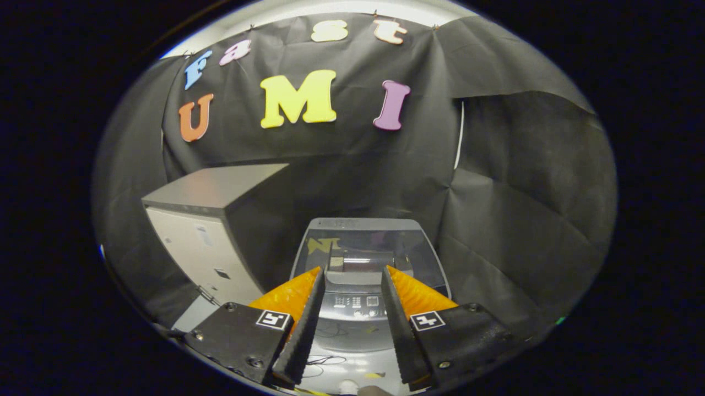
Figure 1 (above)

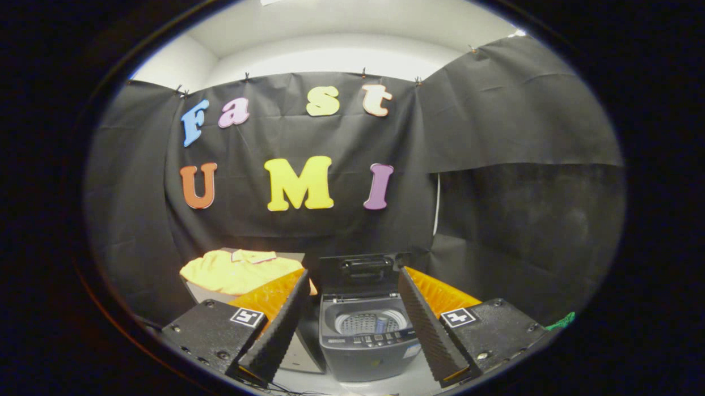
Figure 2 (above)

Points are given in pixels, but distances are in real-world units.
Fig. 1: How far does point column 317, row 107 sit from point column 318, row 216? 38.1 cm
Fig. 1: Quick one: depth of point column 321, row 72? 35.8 cm
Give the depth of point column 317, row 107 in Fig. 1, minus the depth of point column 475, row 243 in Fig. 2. -27.9 cm
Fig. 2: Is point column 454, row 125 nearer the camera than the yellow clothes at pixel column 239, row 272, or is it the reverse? The yellow clothes at pixel column 239, row 272
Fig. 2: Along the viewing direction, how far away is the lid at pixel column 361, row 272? 62.5 cm
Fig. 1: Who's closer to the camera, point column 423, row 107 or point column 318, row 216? Point column 423, row 107
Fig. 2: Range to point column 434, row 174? 97.1 cm
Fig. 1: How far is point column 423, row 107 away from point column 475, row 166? 26.2 cm
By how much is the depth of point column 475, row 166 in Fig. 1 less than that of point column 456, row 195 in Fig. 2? 37.5 cm
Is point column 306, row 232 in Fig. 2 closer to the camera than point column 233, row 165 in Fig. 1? Nope
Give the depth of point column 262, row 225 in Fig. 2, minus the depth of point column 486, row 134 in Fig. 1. 54.4 cm
